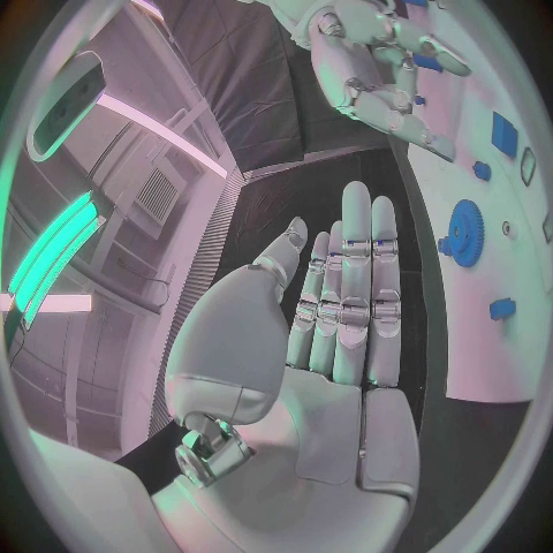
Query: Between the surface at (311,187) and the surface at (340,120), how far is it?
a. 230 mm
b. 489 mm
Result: b.
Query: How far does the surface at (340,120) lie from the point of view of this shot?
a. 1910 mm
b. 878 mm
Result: b.
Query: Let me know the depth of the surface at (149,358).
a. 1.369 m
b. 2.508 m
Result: a.
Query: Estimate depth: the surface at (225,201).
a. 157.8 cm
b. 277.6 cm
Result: a.
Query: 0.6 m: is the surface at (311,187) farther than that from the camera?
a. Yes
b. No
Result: a.
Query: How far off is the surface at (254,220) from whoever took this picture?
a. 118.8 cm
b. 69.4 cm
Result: a.
